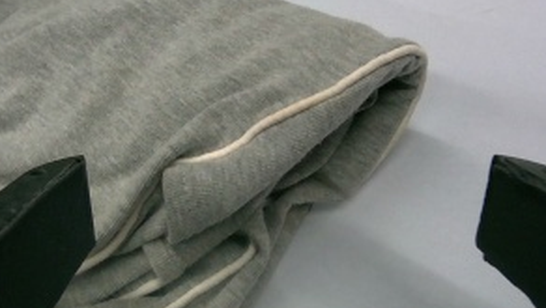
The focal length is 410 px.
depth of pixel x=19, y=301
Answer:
63 millimetres
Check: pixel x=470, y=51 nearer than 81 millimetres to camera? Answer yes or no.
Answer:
no
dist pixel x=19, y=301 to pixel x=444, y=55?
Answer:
177 millimetres
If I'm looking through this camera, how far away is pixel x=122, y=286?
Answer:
126 millimetres
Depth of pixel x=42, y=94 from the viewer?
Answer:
166 millimetres
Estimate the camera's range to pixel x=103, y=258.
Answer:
118 millimetres
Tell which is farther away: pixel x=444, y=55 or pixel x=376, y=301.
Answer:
pixel x=444, y=55
